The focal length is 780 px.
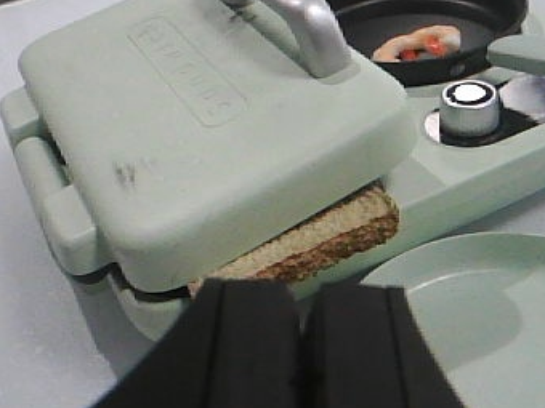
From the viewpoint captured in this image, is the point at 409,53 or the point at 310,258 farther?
the point at 409,53

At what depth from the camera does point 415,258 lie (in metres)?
0.426

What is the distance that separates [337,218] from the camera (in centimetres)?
38.2

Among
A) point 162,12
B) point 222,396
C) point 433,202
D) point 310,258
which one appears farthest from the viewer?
point 162,12

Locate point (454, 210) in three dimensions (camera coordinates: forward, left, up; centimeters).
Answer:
(42.5, -9.9, -0.3)

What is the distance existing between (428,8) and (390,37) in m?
0.055

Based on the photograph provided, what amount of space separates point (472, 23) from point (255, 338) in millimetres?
511

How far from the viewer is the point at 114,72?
468 mm

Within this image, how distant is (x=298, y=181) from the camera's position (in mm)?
368

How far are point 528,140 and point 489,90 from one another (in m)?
0.036

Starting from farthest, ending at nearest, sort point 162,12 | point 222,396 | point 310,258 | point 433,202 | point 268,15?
point 162,12 > point 268,15 > point 433,202 > point 310,258 > point 222,396

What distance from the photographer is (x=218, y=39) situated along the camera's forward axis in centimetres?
46.3

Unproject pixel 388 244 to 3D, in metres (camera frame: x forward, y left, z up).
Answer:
(0.414, -0.061, -0.021)

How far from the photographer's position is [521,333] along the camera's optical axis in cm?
39.7

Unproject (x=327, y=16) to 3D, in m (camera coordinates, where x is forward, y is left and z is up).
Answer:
(0.395, -0.028, 0.095)

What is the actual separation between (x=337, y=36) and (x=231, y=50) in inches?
3.00

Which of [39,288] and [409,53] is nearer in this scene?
[39,288]

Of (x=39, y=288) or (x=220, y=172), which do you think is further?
(x=39, y=288)

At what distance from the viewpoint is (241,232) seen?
0.366 meters

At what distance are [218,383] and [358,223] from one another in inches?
11.34

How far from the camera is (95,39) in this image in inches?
19.87

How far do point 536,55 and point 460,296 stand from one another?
140 millimetres

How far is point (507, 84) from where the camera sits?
1.580 ft
